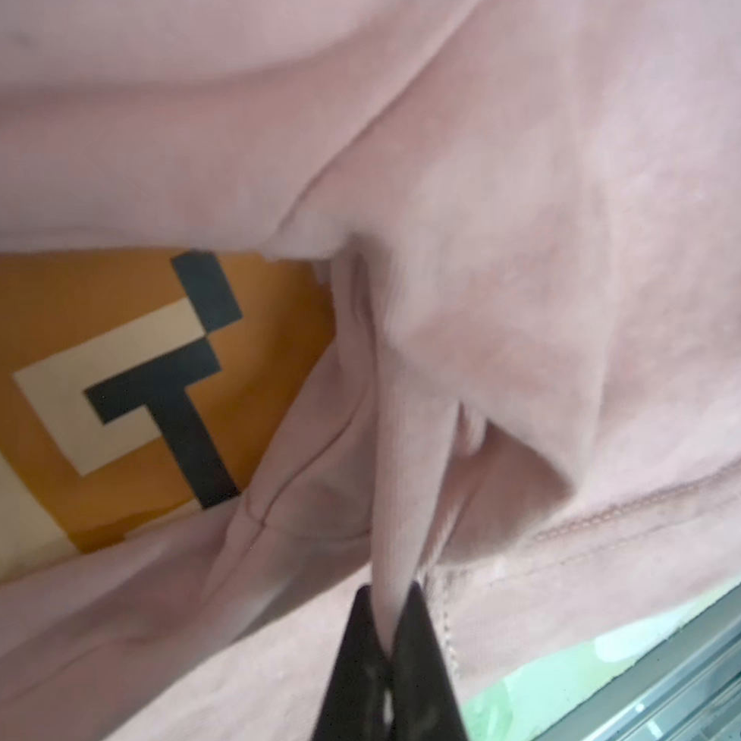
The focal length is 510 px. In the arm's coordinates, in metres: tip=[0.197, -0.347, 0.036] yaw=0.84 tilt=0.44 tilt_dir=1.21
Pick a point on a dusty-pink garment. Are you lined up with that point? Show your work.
Dusty-pink garment: pixel (602, 121)
Where the gripper would land: (358, 566)
Offset right in the picture ≈ 0.028 m
Offset up in the picture ≈ 0.081 m
Picture right, in the arm's axes = (cos(yaw), sin(yaw)) = (cos(0.84), sin(0.84)) = (0.667, 0.745)
Picture up, in the arm's axes = (-sin(yaw), cos(yaw)) = (-0.745, 0.667)
Move = offset right × picture right + offset up × picture up = 0.028 × (0.667, 0.745) + 0.081 × (-0.745, 0.667) = (-0.042, 0.075) m
New position = tip + move = (0.197, -0.347) + (-0.042, 0.075) = (0.155, -0.272) m
Length of the move = √((-0.042)² + 0.075²) = 0.086 m
Lined up (within 0.02 m)? 0.086 ≥ 0.02, so no
